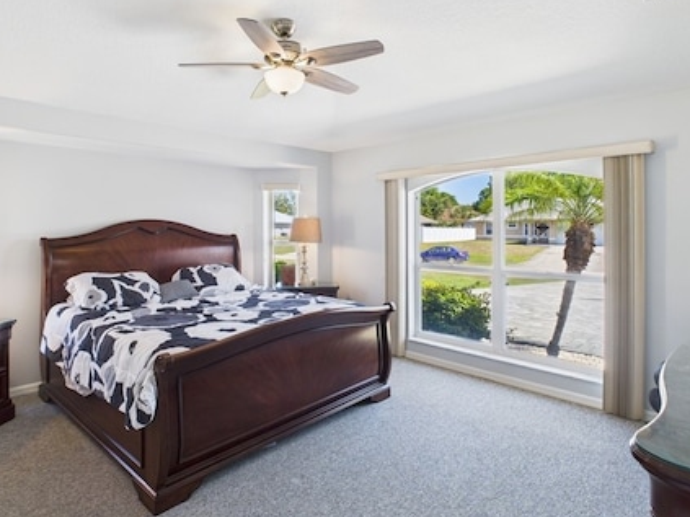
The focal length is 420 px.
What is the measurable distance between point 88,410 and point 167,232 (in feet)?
6.54

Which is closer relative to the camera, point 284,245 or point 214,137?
point 214,137

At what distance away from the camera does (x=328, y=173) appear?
5203mm

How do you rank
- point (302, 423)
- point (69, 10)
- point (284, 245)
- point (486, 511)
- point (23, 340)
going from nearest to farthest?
point (69, 10)
point (486, 511)
point (302, 423)
point (23, 340)
point (284, 245)

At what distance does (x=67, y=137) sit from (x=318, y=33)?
2.39m

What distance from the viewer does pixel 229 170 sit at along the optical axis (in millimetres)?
4941

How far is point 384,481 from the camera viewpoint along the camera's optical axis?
2523mm

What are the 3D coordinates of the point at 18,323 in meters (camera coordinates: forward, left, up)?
(3.51, 2.82, -0.55)

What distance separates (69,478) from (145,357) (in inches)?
33.8

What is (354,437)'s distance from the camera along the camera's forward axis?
299 cm

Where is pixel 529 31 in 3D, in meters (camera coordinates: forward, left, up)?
(2.04, -0.89, 1.12)

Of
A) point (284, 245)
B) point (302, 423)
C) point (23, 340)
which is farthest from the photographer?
point (284, 245)

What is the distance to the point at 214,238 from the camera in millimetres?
4721

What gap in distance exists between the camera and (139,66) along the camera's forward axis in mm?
2291

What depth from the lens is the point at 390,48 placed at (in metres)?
2.18

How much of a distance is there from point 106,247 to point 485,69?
140 inches

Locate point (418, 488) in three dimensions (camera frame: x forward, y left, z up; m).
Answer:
(2.48, -0.38, -1.22)

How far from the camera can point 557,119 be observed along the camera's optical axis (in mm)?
3492

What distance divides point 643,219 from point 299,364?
2629 millimetres

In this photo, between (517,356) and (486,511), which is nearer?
(486,511)

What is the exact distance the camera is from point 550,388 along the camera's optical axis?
3806 mm

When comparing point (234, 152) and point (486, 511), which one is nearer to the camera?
point (486, 511)

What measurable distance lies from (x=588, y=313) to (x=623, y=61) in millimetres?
2119
